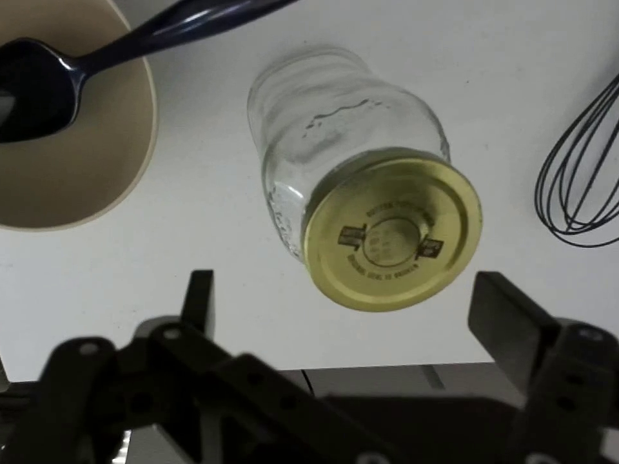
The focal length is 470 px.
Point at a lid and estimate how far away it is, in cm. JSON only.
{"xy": [393, 220], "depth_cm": 15.9}
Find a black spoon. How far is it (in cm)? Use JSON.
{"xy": [26, 76], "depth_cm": 25.8}
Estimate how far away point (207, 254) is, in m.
0.368
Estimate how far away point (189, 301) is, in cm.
13.2
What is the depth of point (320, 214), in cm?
15.7
